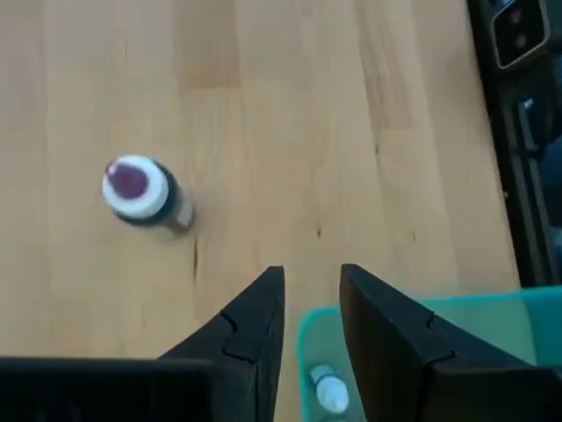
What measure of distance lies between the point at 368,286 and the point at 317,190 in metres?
0.190

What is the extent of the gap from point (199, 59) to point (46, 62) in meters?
0.111

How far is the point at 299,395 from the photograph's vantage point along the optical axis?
0.249 m

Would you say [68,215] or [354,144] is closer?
[68,215]

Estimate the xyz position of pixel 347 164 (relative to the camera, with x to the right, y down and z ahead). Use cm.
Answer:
(4.8, -3.4, 28.1)

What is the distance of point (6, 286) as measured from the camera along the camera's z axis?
0.786 ft

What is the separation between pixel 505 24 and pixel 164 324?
32.9 cm

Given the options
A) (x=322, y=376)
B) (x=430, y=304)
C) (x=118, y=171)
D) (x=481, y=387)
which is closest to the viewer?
(x=481, y=387)

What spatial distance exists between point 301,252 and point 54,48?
0.766ft

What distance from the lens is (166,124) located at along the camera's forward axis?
0.270m

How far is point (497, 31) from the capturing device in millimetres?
298

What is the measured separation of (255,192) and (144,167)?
110 mm

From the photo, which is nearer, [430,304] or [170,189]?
[170,189]

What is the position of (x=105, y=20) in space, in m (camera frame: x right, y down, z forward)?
(-0.132, -0.143, 0.279)

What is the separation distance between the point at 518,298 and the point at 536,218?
0.219 ft

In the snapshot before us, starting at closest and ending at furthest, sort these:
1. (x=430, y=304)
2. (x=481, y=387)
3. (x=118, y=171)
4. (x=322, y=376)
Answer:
1. (x=481, y=387)
2. (x=118, y=171)
3. (x=322, y=376)
4. (x=430, y=304)

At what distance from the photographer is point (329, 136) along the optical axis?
11.14 inches

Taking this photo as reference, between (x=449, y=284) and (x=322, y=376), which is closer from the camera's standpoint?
(x=322, y=376)

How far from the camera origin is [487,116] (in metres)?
0.305

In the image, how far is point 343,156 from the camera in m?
0.282

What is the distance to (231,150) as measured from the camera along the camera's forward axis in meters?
0.273

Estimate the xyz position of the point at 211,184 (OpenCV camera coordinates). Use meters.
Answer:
(-0.049, -0.019, 0.267)

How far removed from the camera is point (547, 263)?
0.284 m
